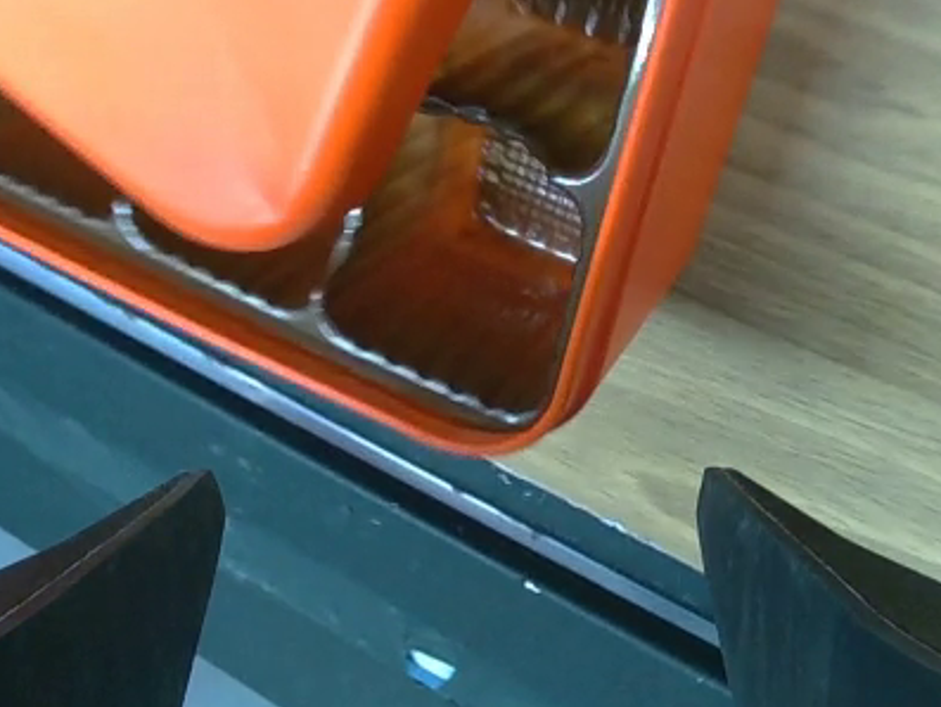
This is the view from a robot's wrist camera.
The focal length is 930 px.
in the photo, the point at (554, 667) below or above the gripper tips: below
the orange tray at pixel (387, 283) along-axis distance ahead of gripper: 1.6 in
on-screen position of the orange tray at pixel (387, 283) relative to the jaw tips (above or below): above
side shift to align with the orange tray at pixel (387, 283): 0.5 in to the left
